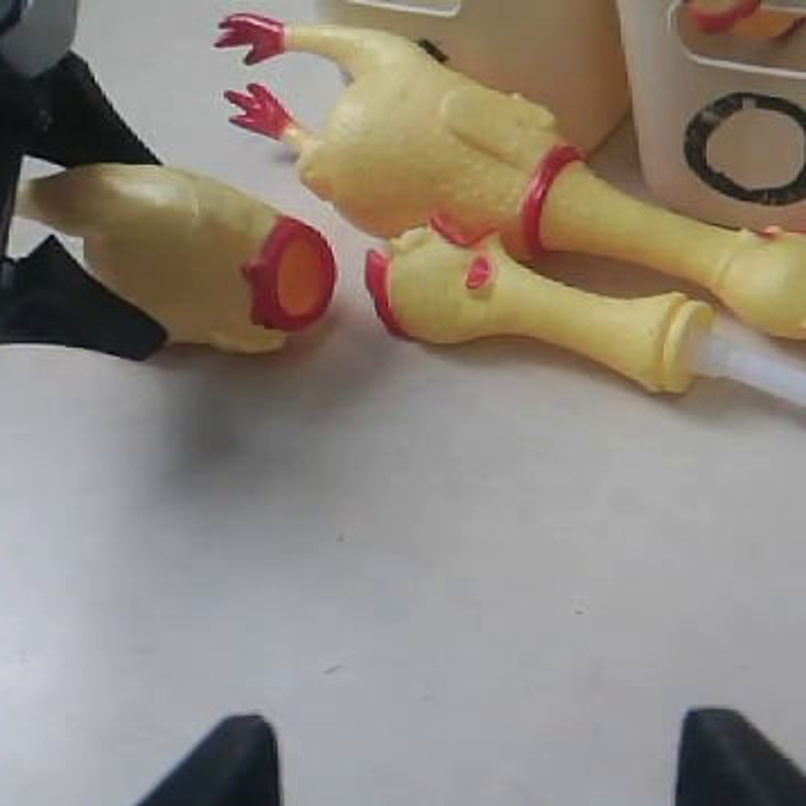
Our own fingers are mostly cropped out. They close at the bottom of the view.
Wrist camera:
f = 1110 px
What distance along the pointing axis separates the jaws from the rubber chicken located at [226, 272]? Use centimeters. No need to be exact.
Looks like 39 centimeters.
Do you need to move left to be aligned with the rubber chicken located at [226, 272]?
Yes
